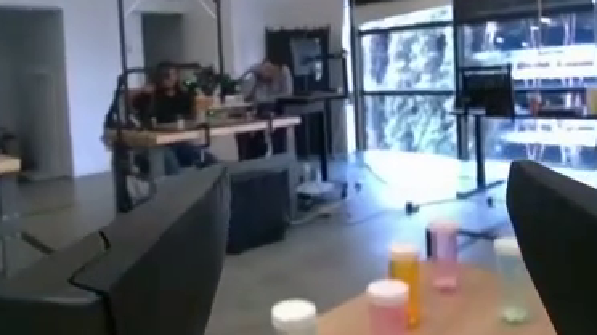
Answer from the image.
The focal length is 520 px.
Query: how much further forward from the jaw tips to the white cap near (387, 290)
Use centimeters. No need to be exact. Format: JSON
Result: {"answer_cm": 18}
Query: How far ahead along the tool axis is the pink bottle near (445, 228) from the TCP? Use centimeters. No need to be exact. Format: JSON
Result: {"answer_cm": 31}
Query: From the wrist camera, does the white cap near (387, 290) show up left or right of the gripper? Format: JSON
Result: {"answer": "right"}
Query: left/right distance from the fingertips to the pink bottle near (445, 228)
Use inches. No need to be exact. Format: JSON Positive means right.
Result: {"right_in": 4}
